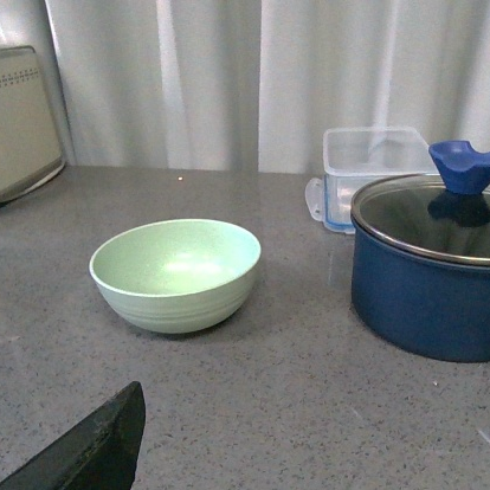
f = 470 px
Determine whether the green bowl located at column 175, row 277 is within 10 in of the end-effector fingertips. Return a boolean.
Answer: False
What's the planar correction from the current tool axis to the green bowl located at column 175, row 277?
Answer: 4.5 in left, 5.4 in down
